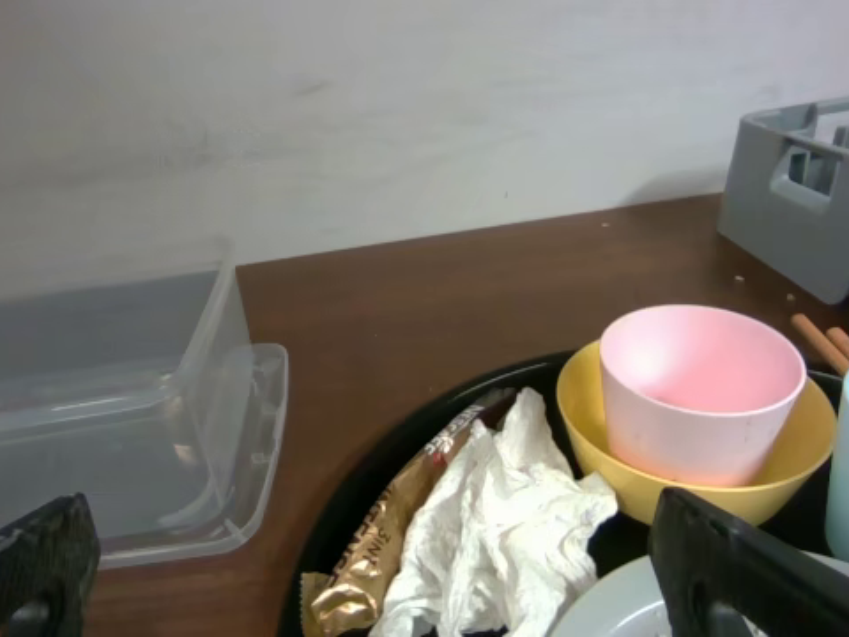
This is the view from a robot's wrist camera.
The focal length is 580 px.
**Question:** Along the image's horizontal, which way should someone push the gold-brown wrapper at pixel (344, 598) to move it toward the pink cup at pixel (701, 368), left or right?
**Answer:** Right

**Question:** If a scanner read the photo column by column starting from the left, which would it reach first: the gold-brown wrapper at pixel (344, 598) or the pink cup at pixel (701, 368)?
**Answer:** The gold-brown wrapper

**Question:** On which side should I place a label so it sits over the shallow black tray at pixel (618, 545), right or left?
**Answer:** Right

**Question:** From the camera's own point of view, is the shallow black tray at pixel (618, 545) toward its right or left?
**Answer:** Right

